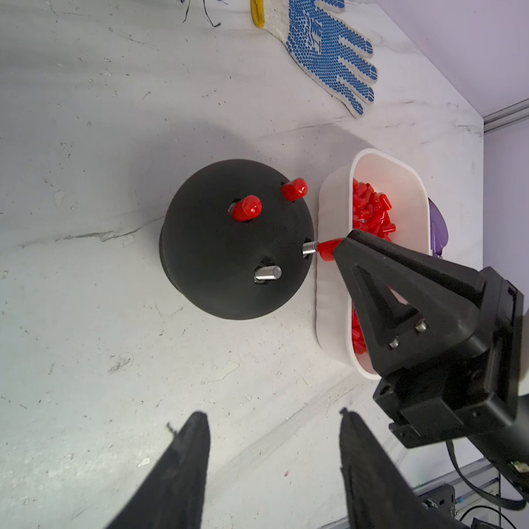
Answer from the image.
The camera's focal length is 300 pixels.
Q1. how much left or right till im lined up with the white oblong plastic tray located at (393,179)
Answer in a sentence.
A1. It's 15.8 cm right.

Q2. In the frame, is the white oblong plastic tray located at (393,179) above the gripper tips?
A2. Yes.

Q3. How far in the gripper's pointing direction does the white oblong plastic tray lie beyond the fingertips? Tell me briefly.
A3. 35.1 cm more.

